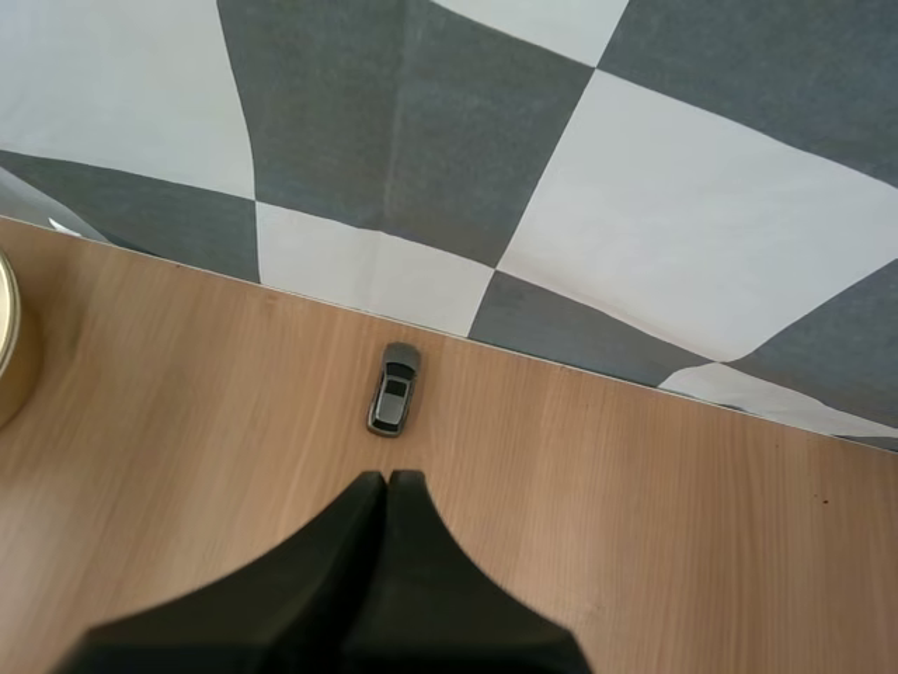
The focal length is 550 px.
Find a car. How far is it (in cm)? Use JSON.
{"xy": [400, 361], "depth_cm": 38.3}
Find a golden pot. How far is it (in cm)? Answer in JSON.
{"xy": [20, 336], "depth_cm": 32.5}
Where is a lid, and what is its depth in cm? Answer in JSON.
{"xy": [7, 280], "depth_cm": 30.2}
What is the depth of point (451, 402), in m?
0.399
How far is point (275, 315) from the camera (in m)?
0.395
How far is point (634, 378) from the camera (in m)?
0.425
